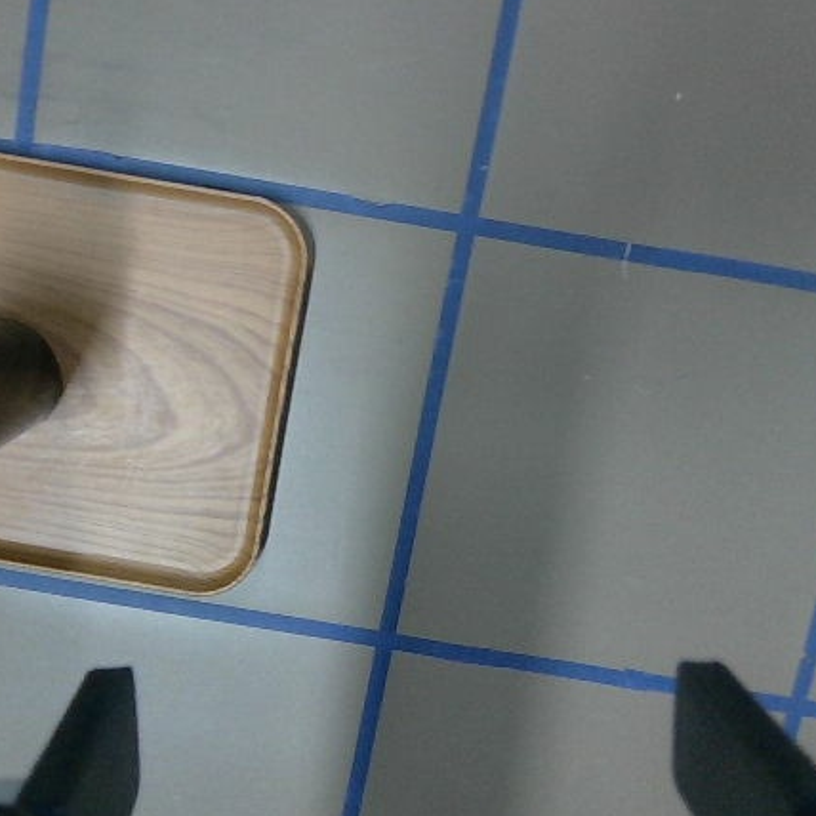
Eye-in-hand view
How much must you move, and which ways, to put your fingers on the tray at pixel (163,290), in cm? left by 10.5 centimeters; up by 6.6 centimeters; forward by 33.3 centimeters
